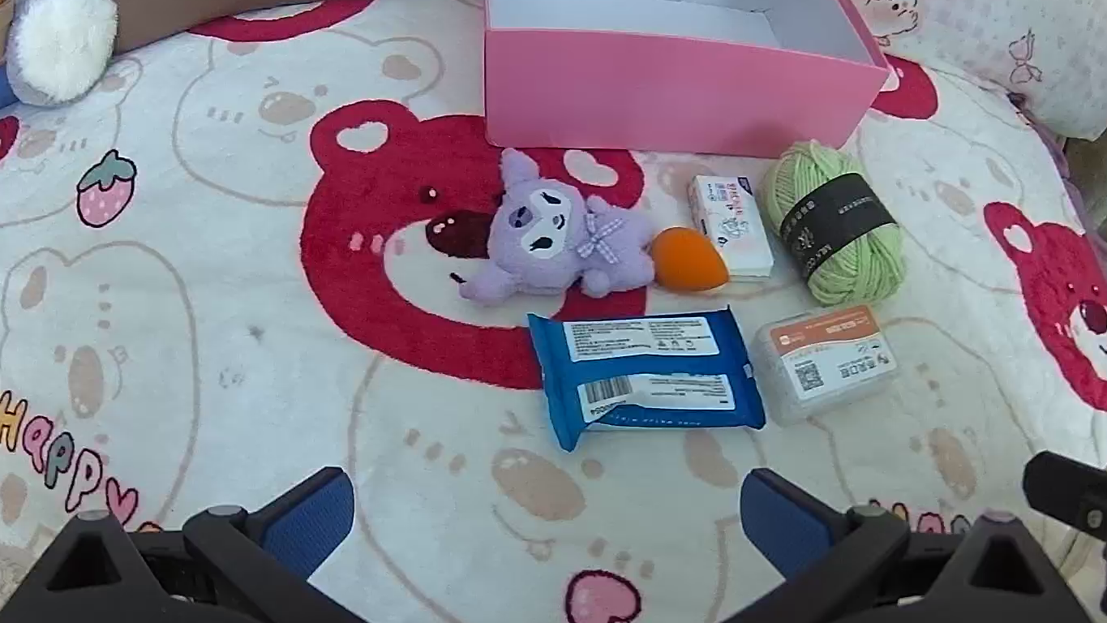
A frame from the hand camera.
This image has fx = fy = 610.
Is the pink box @ (654, 64) more likely than the orange sponge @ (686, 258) to fit entirely within the robot hand?
No.

If a gradient fades the image to black at its bottom edge, which of the purple plush or the blue wipes pack would be dimmed more?
The blue wipes pack.

Scanning this image left to right, as in English, would you reach the small white box @ (722, 204) before or after the centre?
After.

